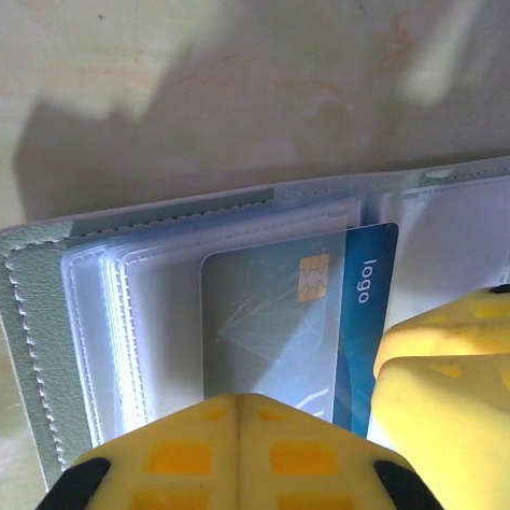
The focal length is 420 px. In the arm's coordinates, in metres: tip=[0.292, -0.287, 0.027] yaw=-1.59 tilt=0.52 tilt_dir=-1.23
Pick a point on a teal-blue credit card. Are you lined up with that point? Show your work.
Teal-blue credit card: at (271, 296)
Spot straight below the gripper: (237, 388)
Gap right in the picture ≈ 0.008 m
Gap up in the picture ≈ 0.021 m
Picture right, in the arm's axes = (cos(yaw), sin(yaw)) = (cos(-1.59), sin(-1.59)) = (-0.019, -1.000)
Picture up, in the arm's axes = (-sin(yaw), cos(yaw)) = (1.000, -0.019)
Move = gap right * picture right + gap up * picture up = 0.008 * (-0.019, -1.000) + 0.021 * (1.000, -0.019) = (0.021, -0.008) m
New position = tip + move = (0.292, -0.287) + (0.021, -0.008) = (0.313, -0.295) m
Distance to move = sqrt(0.021^2 + (-0.008)^2) = 0.022 m
Lined up (within 0.02 m)? 0.022 >= 0.02, so no
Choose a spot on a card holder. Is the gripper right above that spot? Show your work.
Card holder: at (467, 217)
Spot straight below the gripper: (237, 388)
Gap right in the picture ≈ 0.075 m
Gap up in the picture ≈ 0.030 m
Picture right, in the arm's axes = (cos(yaw), sin(yaw)) = (cos(-1.59), sin(-1.59)) = (-0.019, -1.000)
Picture up, in the arm's axes = (-sin(yaw), cos(yaw)) = (1.000, -0.019)
Move = gap right * picture right + gap up * picture up = 0.075 * (-0.019, -1.000) + 0.030 * (1.000, -0.019) = (0.029, -0.076) m
New position = tip + move = (0.292, -0.287) + (0.029, -0.076) = (0.321, -0.363) m
Distance to move = sqrt(0.029^2 + (-0.076)^2) = 0.081 m
Lined up (within 0.02 m)? 0.081 >= 0.02, so no
